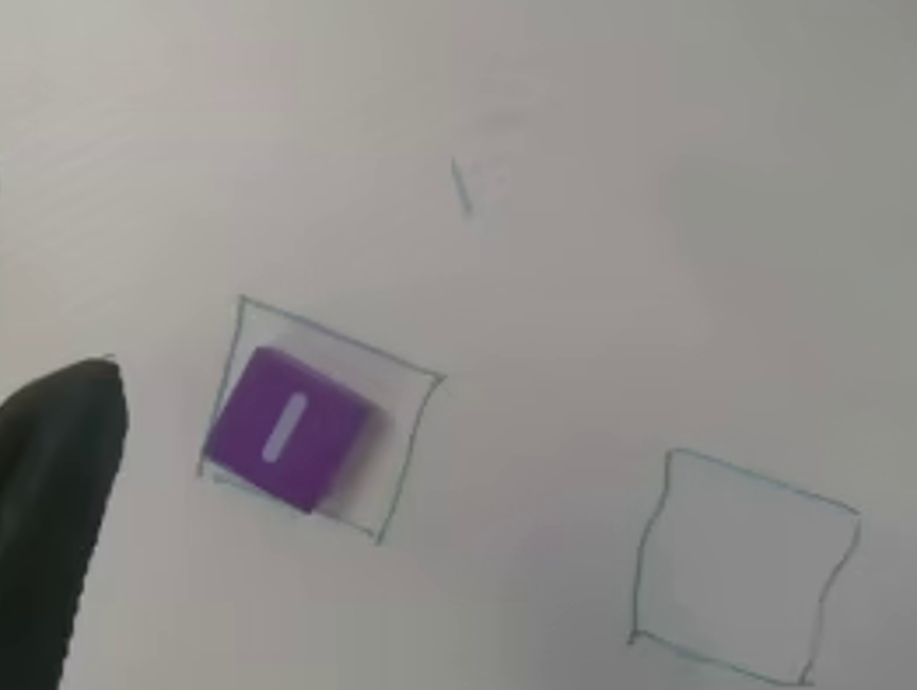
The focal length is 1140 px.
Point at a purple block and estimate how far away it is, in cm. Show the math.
Pixel: (292, 425)
Opposite edges: (228, 396), (345, 461)
Size in pixels = √((345 - 228)² + (461 - 396)²) = 134 px
Physical size ≈ 3.1 cm
Depth = focal length × physical size / size in pixels = 1140 × 3.1 / 134 = 26.4 cm
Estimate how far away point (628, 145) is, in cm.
27.1
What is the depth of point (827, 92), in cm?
26.8
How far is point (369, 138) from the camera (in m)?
0.273
